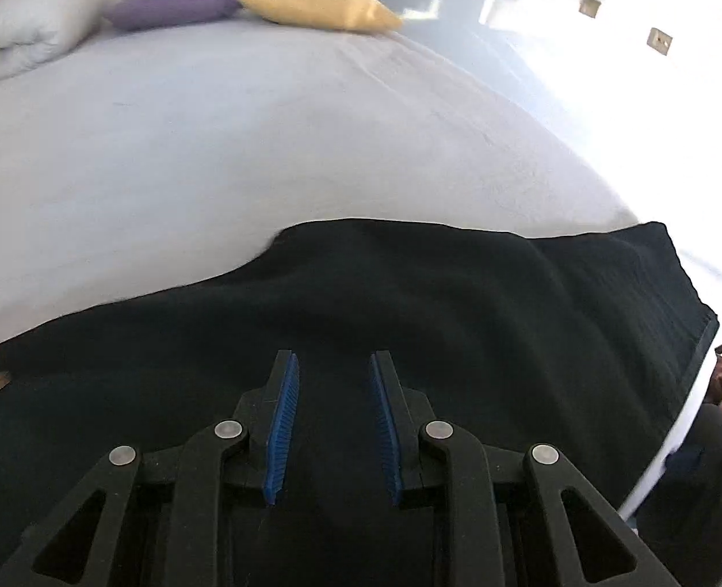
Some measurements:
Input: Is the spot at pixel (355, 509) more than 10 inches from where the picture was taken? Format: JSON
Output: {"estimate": false}
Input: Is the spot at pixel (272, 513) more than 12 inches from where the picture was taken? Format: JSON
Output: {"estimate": false}
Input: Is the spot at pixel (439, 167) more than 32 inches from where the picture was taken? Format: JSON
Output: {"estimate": false}
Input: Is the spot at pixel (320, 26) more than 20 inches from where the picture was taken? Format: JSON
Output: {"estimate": true}
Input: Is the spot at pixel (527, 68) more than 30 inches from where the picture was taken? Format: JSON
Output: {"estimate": true}
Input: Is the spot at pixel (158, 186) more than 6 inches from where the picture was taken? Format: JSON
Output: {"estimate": true}
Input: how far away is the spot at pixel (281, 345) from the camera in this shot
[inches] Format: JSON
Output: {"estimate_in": 7}
